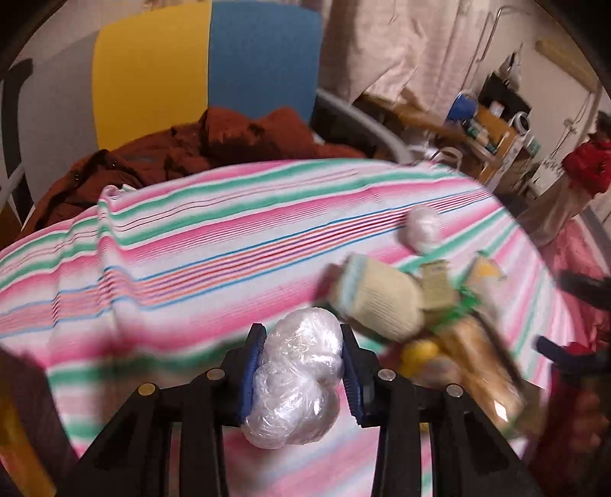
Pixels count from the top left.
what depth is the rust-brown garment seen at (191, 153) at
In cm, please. 45.5cm, roughly.
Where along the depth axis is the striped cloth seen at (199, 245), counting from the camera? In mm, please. 205mm.
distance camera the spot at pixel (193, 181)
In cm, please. Estimated at 25.4cm.
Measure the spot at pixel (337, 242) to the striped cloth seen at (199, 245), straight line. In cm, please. 13.7cm or so.
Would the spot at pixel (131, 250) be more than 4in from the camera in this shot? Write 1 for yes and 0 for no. 1
